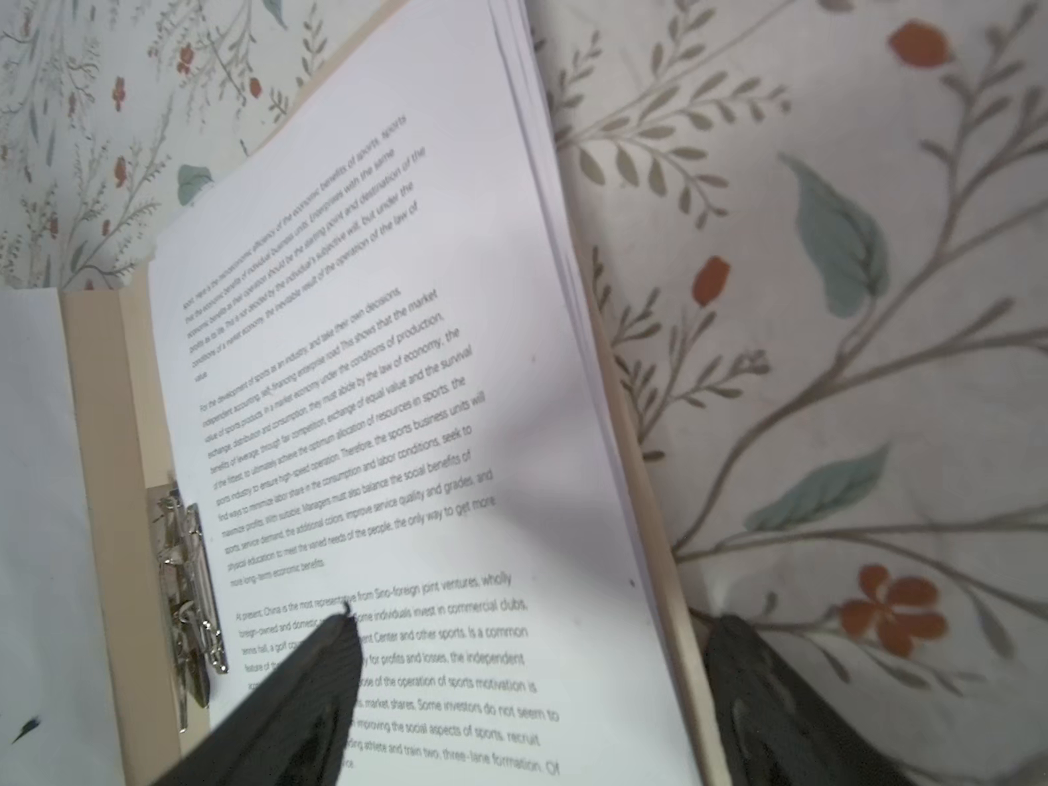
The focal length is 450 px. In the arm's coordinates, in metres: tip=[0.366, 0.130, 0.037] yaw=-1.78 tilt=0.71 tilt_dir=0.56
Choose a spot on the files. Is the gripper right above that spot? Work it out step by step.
Files: pixel (419, 345)
Spot straight below the gripper: (572, 602)
Offset right in the image: about -0.048 m
Offset up in the image: about 0.062 m
Image right, in the arm's axes = (cos(yaw), sin(yaw)) = (cos(-1.78), sin(-1.78)) = (-0.208, -0.978)
Image up, in the arm's axes = (-sin(yaw), cos(yaw)) = (0.978, -0.208)
Move = offset right * image right + offset up * image up = -0.048 * (-0.208, -0.978) + 0.062 * (0.978, -0.208) = (0.071, 0.034) m
Goal = tip + move = (0.366, 0.130) + (0.071, 0.034) = (0.437, 0.164) m
Distance to move = sqrt(0.071^2 + 0.034^2) = 0.079 m
Lined up (within 0.02 m)? 0.079 >= 0.02, so no
